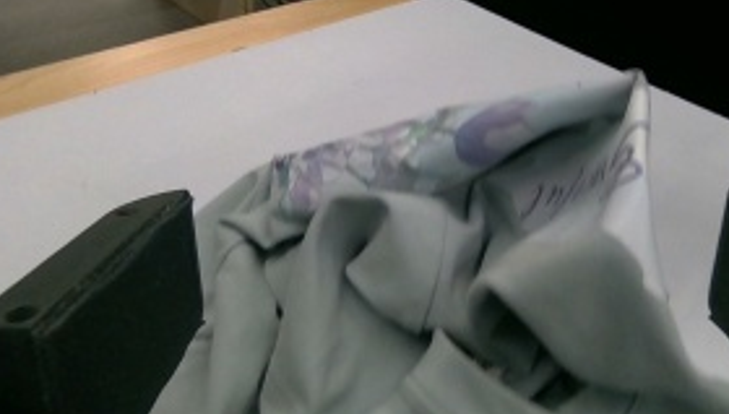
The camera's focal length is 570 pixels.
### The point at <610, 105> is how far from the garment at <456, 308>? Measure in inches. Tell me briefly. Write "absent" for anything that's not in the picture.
Roughly 3.5 inches in a straight line.

